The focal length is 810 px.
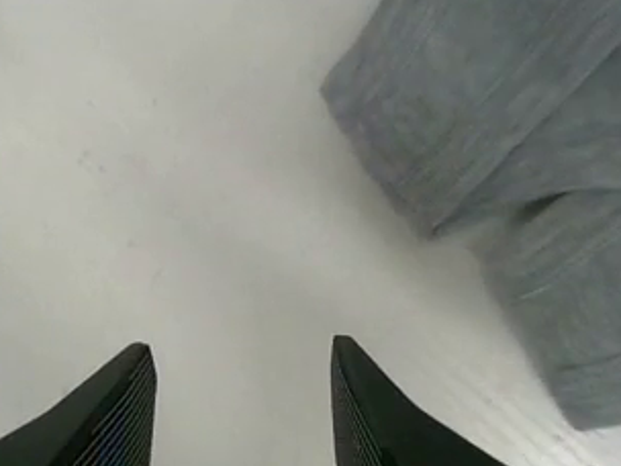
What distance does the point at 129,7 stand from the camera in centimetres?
23.5

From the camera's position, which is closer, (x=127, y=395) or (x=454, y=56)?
(x=127, y=395)

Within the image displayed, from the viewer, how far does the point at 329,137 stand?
211 mm

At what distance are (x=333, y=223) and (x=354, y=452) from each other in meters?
0.112

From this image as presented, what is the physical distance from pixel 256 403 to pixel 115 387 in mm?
115

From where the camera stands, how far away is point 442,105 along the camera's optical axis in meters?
0.195

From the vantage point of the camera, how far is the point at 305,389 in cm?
22.2

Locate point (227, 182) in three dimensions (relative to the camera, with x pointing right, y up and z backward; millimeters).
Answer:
(-23, 14, -226)

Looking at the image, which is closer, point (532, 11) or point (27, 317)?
point (532, 11)

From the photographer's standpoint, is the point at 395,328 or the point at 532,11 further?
the point at 395,328

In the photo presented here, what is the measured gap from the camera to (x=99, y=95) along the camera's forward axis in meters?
0.243

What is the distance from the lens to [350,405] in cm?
11.3

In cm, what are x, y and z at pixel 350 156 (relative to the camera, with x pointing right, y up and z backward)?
(1.0, 2.0, -20.9)

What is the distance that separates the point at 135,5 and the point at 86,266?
3.22 inches

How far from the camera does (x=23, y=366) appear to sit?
27.0 centimetres

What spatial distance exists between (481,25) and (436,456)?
116 millimetres

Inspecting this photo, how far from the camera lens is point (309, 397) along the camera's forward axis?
22.2 cm

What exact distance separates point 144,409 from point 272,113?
10.7 cm

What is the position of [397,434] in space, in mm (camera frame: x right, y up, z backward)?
(11, -25, -98)

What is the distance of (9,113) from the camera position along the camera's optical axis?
26.1 centimetres

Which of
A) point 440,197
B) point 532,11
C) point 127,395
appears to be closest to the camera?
point 127,395

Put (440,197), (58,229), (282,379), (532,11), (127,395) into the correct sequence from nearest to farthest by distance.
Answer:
1. (127,395)
2. (532,11)
3. (440,197)
4. (282,379)
5. (58,229)

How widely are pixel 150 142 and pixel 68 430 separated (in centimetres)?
14.8
